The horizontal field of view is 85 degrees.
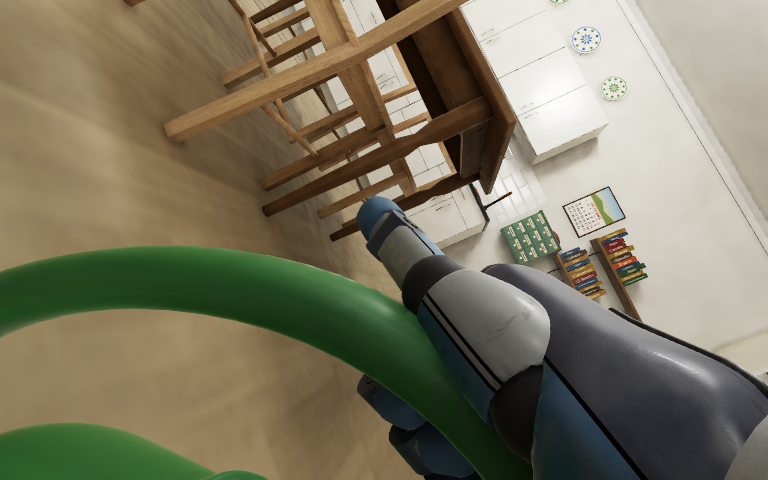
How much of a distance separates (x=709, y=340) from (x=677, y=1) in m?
2.836

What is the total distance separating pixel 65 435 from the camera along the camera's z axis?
138mm

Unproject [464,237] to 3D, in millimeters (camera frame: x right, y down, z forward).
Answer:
(747, -23, 3895)

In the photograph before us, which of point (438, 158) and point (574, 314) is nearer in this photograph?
point (574, 314)

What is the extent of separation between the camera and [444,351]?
3.52 inches

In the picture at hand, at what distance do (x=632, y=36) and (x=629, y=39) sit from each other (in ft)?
0.128

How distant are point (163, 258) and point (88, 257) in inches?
0.95

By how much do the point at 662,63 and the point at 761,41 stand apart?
3.271ft

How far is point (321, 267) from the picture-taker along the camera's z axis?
1578 millimetres

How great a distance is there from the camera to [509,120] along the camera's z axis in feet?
3.568

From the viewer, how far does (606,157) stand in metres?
3.875

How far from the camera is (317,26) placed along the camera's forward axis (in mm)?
917

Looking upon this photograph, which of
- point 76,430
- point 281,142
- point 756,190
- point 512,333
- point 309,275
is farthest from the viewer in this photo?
point 756,190

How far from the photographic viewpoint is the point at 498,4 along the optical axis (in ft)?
12.744

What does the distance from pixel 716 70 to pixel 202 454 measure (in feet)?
14.287

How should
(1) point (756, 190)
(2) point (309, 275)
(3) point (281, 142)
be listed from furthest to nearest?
1. (1) point (756, 190)
2. (3) point (281, 142)
3. (2) point (309, 275)

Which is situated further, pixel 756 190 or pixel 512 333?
pixel 756 190

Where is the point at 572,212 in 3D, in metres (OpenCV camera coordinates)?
(1.733, -0.253, 3.858)

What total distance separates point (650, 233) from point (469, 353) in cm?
435.0

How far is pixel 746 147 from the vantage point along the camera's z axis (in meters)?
3.406

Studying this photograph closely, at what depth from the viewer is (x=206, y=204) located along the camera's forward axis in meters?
0.933

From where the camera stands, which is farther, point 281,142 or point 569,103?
point 569,103

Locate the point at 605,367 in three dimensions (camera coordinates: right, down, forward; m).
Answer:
(0.034, 0.020, 0.065)
